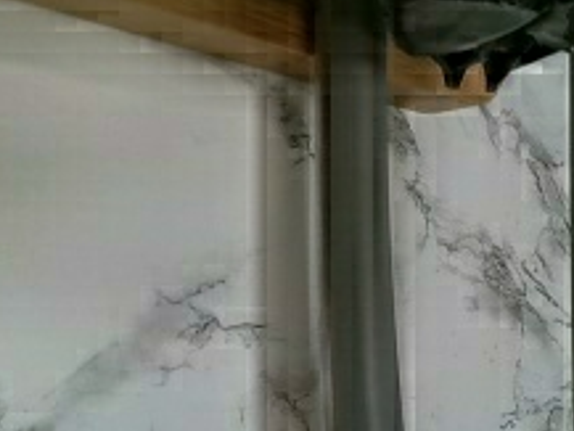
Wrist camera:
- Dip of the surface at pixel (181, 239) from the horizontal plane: 0 degrees
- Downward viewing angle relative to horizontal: 50 degrees
